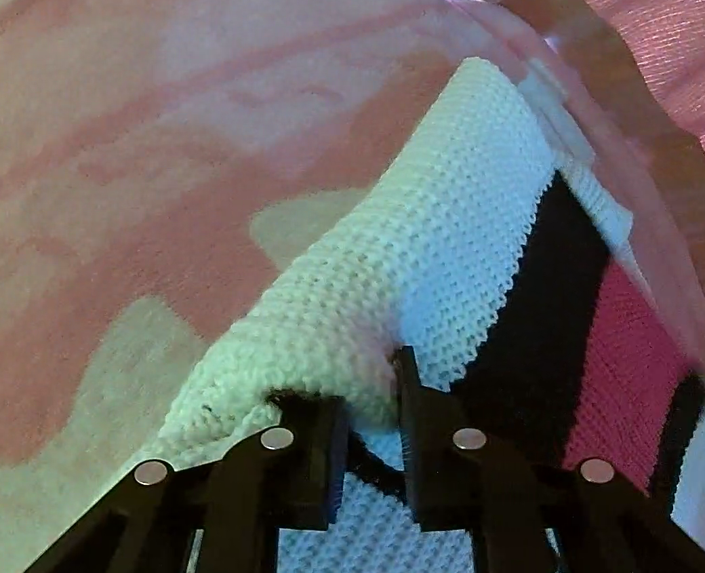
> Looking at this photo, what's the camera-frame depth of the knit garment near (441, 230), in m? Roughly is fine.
0.13 meters
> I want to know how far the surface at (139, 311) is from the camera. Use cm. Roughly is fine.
11 centimeters
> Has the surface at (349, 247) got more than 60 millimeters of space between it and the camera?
yep
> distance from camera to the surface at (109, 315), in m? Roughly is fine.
0.10 meters
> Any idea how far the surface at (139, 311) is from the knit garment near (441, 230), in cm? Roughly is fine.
10 centimeters
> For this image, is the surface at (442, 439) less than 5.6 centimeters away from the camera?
nope
